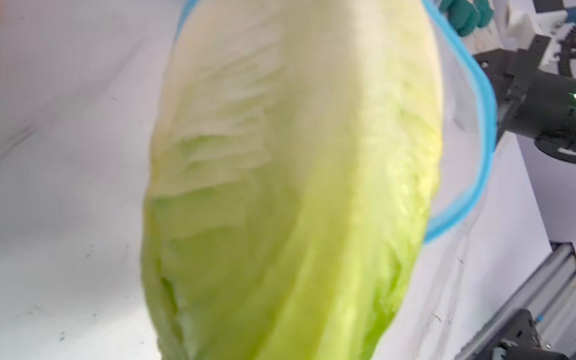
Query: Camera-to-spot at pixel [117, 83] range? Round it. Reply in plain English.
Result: In camera coordinates, the spot at pixel [117, 83] has a depth of 10 inches.
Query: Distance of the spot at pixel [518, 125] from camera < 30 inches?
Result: yes
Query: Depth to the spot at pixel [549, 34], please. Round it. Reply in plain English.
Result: The depth of the spot at pixel [549, 34] is 15 inches.
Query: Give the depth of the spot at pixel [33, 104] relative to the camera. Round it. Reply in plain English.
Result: The estimated depth of the spot at pixel [33, 104] from the camera is 9 inches.
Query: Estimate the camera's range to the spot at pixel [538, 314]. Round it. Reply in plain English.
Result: The estimated depth of the spot at pixel [538, 314] from the camera is 22 inches.
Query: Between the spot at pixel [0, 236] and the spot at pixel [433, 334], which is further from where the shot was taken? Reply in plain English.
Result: Of the spot at pixel [433, 334] and the spot at pixel [0, 236], the one farther from the camera is the spot at pixel [433, 334].
